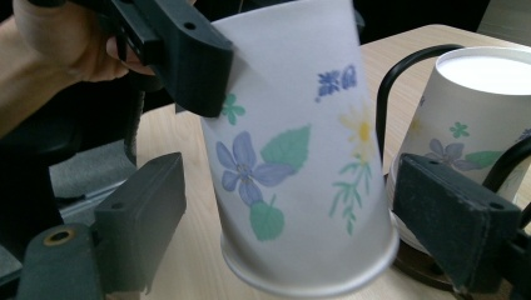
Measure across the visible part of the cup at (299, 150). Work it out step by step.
Physical size ≈ 5.1 cm
Opposite edges: (211, 168), (375, 136)
Apparent size = √((375 − 211)² + (168 − 136)²) = 167 px
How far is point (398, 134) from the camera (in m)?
0.314
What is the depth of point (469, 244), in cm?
7.6
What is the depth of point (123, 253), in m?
0.076
